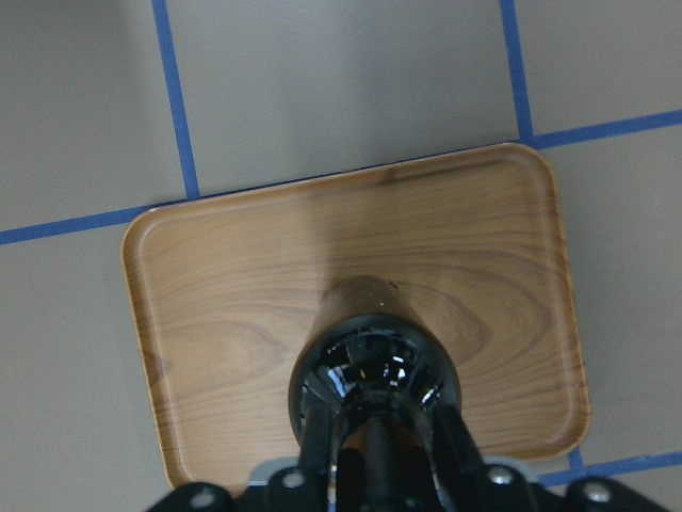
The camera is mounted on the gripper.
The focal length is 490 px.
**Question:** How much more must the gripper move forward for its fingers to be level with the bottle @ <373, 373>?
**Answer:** It's 14 mm.

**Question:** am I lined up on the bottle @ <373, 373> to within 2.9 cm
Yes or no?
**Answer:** Yes.

